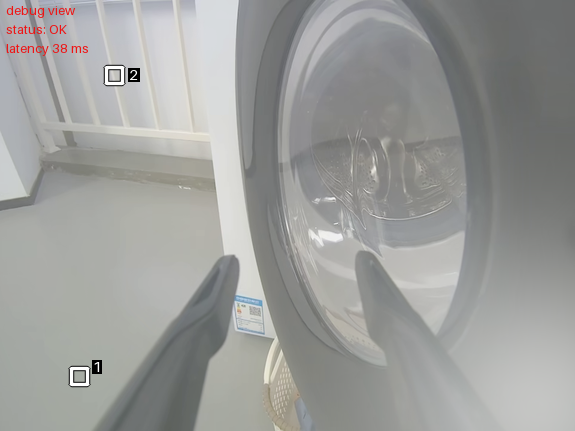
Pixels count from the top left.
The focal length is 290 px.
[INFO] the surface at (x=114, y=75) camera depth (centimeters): 124.1
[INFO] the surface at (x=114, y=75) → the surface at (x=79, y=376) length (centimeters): 114.5
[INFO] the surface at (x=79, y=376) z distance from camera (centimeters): 59.0
